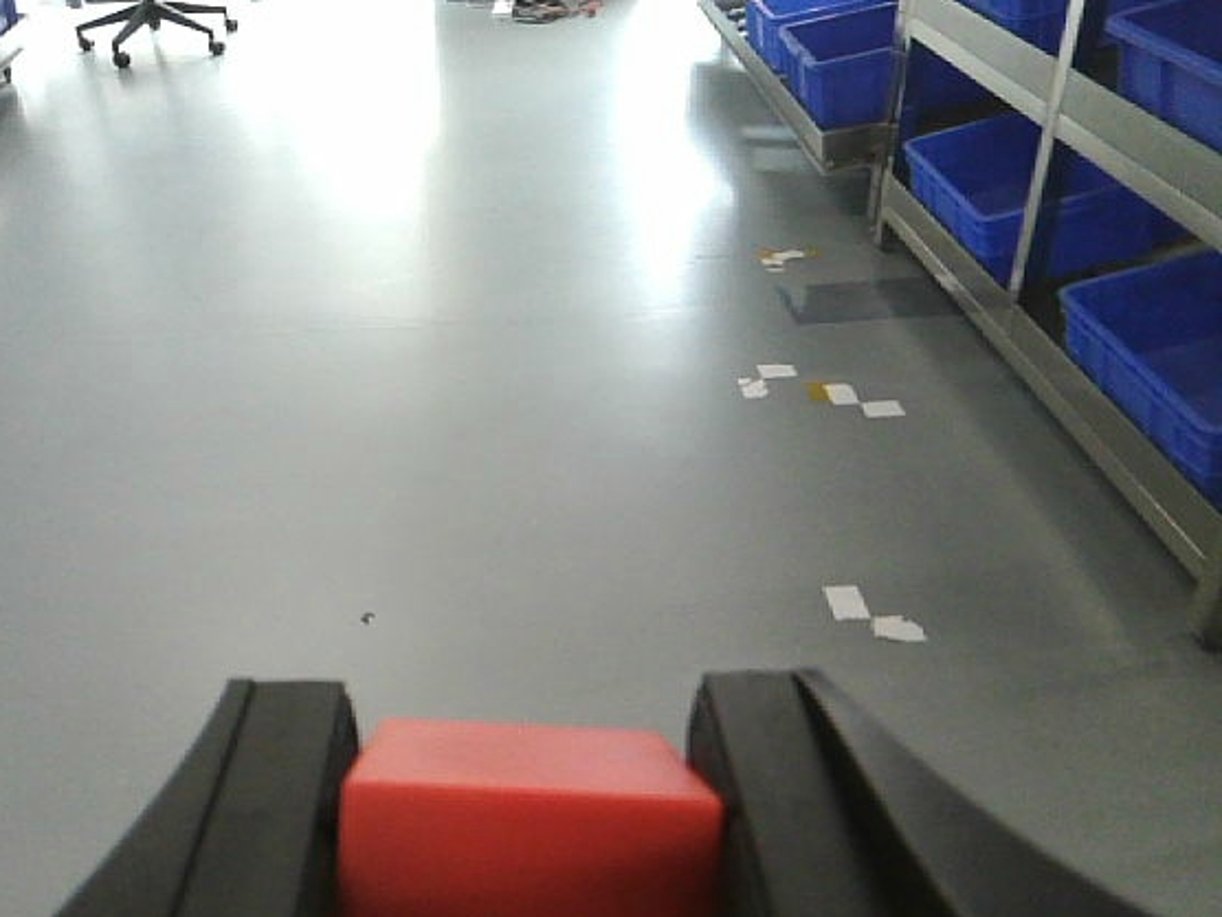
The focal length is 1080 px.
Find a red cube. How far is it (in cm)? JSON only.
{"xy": [530, 867], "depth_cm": 9.3}
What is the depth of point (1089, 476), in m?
1.76
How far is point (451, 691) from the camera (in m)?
1.44
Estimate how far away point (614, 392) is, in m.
2.04
